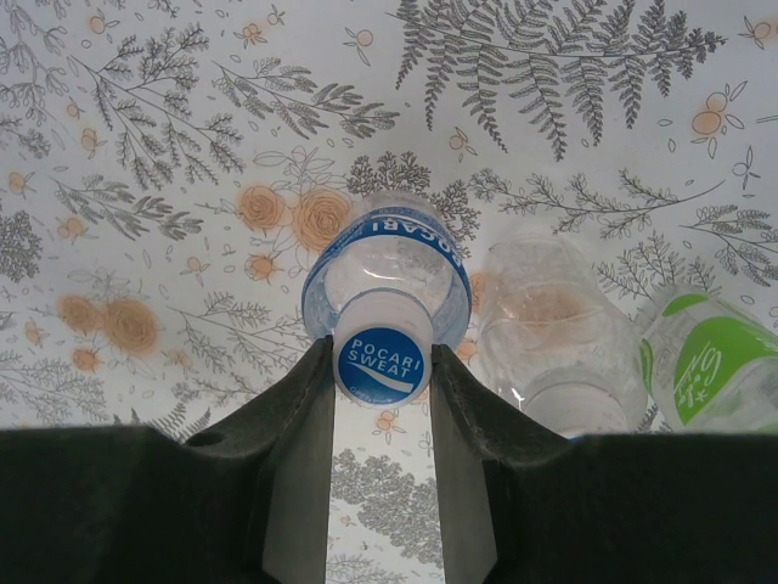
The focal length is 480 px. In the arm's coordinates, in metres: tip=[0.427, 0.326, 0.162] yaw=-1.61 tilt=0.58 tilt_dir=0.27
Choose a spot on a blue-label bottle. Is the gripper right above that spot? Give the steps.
Blue-label bottle: pixel (387, 260)
Going straight down, the gripper lands at: (385, 351)
Error right in the picture ≈ -0.006 m
Error up in the picture ≈ 0.023 m
Picture right, in the arm's axes = (cos(yaw), sin(yaw)) = (cos(-1.61), sin(-1.61)) = (-0.039, -0.999)
Picture up, in the arm's axes = (-sin(yaw), cos(yaw)) = (0.999, -0.039)
Move = error right × picture right + error up × picture up = -0.006 × (-0.039, -0.999) + 0.023 × (0.999, -0.039) = (0.023, 0.005) m
New position = tip + move = (0.427, 0.326) + (0.023, 0.005) = (0.450, 0.331) m
Distance to move = √(0.023² + 0.005²) = 0.024 m
Lined up (within 0.02 m)? 0.024 ≥ 0.02, so no
